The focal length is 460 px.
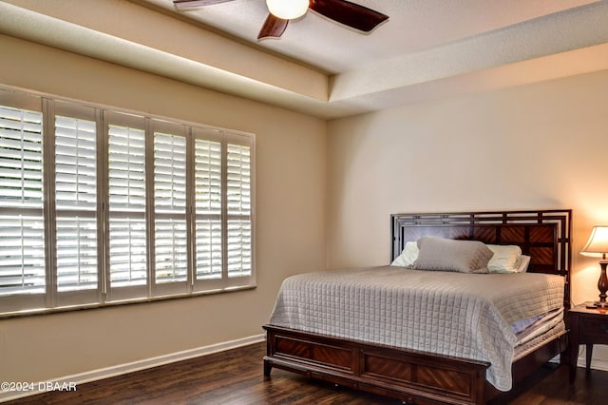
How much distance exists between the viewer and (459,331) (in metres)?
2.79

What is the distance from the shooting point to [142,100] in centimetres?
404

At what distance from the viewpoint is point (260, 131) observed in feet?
16.7

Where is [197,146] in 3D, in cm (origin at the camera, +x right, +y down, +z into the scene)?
(-103, -54, 442)

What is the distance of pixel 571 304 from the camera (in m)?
4.09

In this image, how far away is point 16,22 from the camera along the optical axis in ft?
10.0

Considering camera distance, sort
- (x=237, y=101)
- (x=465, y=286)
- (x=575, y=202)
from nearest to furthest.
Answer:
1. (x=465, y=286)
2. (x=575, y=202)
3. (x=237, y=101)

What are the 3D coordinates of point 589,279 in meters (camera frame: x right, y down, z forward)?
(2.49, 0.67, 4.01)

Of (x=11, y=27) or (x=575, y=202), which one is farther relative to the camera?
(x=575, y=202)

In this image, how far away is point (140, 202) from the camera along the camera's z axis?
395 centimetres

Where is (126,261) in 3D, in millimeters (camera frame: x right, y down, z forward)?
(-1482, 497, 3840)

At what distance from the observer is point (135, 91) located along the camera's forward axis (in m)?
4.00

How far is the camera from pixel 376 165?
5484 millimetres

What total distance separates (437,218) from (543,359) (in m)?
1.83

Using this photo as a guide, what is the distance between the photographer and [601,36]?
3352 millimetres

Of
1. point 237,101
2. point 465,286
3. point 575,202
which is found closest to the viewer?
point 465,286

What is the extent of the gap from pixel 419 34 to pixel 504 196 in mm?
1803

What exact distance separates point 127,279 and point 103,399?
97cm

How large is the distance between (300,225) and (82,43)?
10.1ft

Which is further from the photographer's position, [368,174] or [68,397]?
[368,174]

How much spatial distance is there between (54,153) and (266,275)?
98.8 inches

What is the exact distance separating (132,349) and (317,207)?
2.78 meters

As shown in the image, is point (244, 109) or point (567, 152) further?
point (244, 109)
